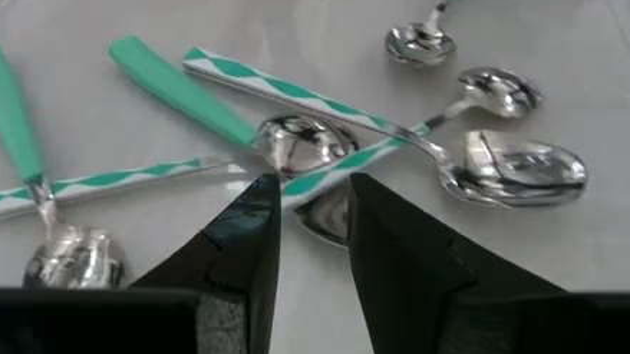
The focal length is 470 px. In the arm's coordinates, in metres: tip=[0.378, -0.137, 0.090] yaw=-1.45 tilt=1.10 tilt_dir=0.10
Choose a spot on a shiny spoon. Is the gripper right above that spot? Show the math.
Shiny spoon: at (79, 260)
Going straight down, the gripper lands at: (287, 334)
Gap right in the image ≈ -0.082 m
Gap up in the image ≈ 0.023 m
Image right, in the arm's axes = (cos(yaw), sin(yaw)) = (cos(-1.45), sin(-1.45)) = (0.121, -0.993)
Image up, in the arm's axes = (-sin(yaw), cos(yaw)) = (0.993, 0.121)
Move = gap right · image right + gap up · image up = -0.082 · (0.121, -0.993) + 0.023 · (0.993, 0.121) = (0.013, 0.084) m
Goal = tip + move = (0.378, -0.137) + (0.013, 0.084) = (0.391, -0.053) m
Distance to move = √(0.013² + 0.084²) = 0.085 m
Lined up (within 0.02 m)? 0.085 ≥ 0.02, so no
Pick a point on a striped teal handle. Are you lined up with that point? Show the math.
Striped teal handle: at (213, 66)
Going straight down, the gripper lands at: (287, 334)
Gap right in the image ≈ -0.038 m
Gap up in the image ≈ 0.137 m
Image right, in the arm's axes = (cos(yaw), sin(yaw)) = (cos(-1.45), sin(-1.45)) = (0.121, -0.993)
Image up, in the arm's axes = (-sin(yaw), cos(yaw)) = (0.993, 0.121)
Move = gap right · image right + gap up · image up = -0.038 · (0.121, -0.993) + 0.137 · (0.993, 0.121) = (0.131, 0.054) m
Goal = tip + move = (0.378, -0.137) + (0.131, 0.054) = (0.509, -0.083) m
Distance to move = √(0.131² + 0.054²) = 0.142 m
Lined up (within 0.02 m)? 0.142 ≥ 0.02, so no
